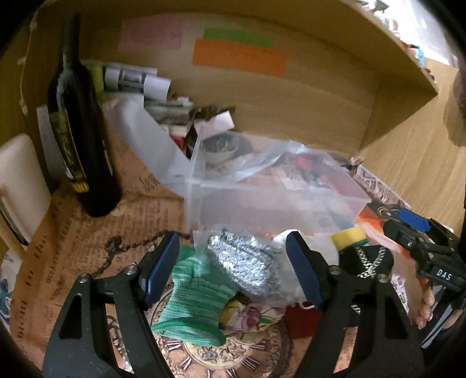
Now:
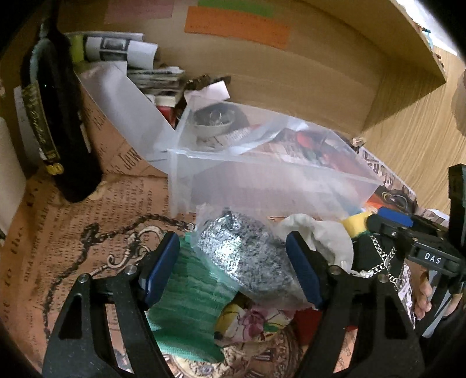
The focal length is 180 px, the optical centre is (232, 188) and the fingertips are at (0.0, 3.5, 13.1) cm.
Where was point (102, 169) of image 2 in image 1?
[122, 189]
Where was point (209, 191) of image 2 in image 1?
[217, 212]
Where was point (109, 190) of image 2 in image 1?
[130, 208]
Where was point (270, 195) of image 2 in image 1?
[269, 215]
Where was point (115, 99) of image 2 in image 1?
[134, 129]
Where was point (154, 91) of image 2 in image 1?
[168, 121]
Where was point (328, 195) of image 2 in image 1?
[323, 213]
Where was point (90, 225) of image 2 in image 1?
[113, 237]
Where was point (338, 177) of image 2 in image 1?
[332, 197]
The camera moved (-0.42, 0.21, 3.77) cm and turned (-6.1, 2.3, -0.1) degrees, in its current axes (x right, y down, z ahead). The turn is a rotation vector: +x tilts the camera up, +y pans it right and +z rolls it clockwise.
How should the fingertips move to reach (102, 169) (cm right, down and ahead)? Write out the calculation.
Same point in image 1: (122, 189)
Lens distortion: too large to triangulate
Depth by eye: about 19.8 cm
Right of the camera: about -18.0 cm
Down from the camera: about -2.6 cm
Offset = (right, down, depth) - fingertips = (-18.0, -2.6, 19.8) - (0.0, 3.5, 13.1) = (-18.0, -6.1, 6.7) cm
Would the fingertips close on that exact spot? no
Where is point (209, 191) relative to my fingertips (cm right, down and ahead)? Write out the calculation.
Same point in image 1: (217, 212)
Lens distortion: small
Corrected for the turn = (217, 212) rotated by (6.1, -2.3, 0.1) degrees = (210, 193)
Parallax in y = 193 - 191 = 2 px, too small to triangulate
Depth by eye: about 15.3 cm
Right of the camera = (x - centre x) * depth / focal length = (209 - 232) * 15.3 / 180 = -2.0 cm
Down from the camera = (y - centre y) * depth / focal length = (191 - 188) * 15.3 / 180 = 0.3 cm
Offset = (right, down, depth) - fingertips = (-2.0, 0.3, 15.3) - (0.0, 3.5, 13.1) = (-2.0, -3.2, 2.2) cm
Would the fingertips close on that exact spot? no
